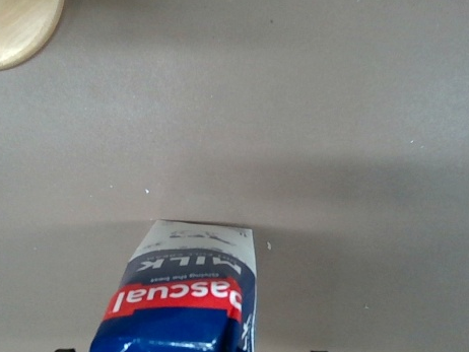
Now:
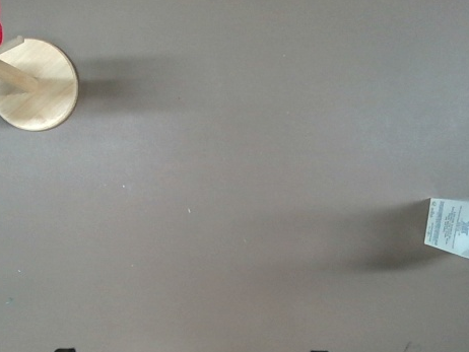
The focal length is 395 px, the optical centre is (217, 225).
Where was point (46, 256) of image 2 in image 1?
out of view
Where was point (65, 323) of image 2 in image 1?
out of view
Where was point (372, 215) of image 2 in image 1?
out of view
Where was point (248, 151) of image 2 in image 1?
[396, 141]
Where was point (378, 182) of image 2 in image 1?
out of view
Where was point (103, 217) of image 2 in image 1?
[105, 246]
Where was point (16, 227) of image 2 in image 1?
out of view
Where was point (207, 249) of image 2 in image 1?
[294, 316]
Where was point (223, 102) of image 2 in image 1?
[361, 37]
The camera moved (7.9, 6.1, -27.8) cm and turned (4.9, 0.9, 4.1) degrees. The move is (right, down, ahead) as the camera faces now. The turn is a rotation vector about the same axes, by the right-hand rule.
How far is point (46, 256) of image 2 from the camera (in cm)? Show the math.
In image 1: out of view, so can't triangulate
Depth ~ 59.2 cm
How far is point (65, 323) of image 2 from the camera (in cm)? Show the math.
In image 1: out of view, so can't triangulate
Depth ~ 60.7 cm
